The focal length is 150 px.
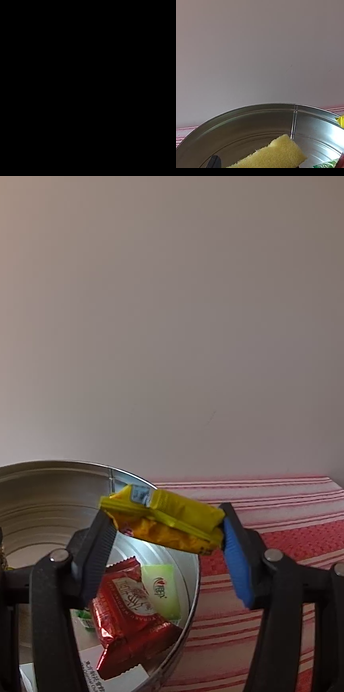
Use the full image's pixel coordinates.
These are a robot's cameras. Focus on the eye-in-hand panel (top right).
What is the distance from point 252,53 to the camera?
0.916 feet

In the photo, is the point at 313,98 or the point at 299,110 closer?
the point at 299,110

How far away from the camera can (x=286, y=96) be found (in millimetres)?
324

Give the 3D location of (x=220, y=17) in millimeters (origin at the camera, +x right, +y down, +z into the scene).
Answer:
(-67, -123, 246)

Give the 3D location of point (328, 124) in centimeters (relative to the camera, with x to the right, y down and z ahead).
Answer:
(11.3, 6.0, 21.7)

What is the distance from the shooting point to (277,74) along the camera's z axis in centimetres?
30.3

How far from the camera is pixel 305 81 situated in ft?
1.051

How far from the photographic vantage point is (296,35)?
0.929 feet

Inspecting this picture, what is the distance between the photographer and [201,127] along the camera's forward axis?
0.616 ft

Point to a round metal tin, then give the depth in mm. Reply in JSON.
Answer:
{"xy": [245, 128], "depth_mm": 233}

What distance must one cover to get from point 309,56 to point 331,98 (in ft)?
0.431

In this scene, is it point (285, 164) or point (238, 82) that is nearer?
point (285, 164)

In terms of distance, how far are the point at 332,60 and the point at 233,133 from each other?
0.875 ft

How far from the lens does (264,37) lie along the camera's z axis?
0.273 m

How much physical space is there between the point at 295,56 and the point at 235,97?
0.148m

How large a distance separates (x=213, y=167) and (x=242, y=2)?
0.261 m

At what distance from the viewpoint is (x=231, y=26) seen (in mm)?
255

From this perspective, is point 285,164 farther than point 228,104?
No
